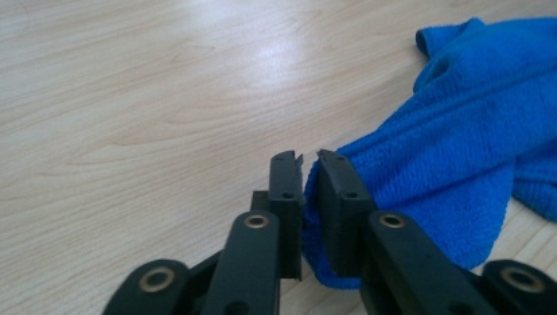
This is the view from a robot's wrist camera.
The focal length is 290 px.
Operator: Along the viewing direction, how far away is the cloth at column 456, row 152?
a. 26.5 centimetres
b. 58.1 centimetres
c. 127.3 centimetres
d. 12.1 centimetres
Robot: d. 12.1 centimetres
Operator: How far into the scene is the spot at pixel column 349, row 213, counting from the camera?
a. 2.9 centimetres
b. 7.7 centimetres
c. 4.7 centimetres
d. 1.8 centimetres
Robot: b. 7.7 centimetres
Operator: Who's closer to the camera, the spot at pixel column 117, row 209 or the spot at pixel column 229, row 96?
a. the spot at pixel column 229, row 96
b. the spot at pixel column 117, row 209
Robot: b. the spot at pixel column 117, row 209
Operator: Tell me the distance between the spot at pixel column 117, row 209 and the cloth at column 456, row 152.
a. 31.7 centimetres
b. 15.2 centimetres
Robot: b. 15.2 centimetres
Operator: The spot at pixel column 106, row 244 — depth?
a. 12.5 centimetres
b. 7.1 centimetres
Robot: a. 12.5 centimetres
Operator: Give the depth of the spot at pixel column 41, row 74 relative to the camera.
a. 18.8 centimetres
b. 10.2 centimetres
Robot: a. 18.8 centimetres
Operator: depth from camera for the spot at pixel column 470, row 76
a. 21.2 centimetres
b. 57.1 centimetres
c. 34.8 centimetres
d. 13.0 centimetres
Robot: d. 13.0 centimetres
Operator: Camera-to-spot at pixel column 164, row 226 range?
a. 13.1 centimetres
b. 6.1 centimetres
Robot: a. 13.1 centimetres
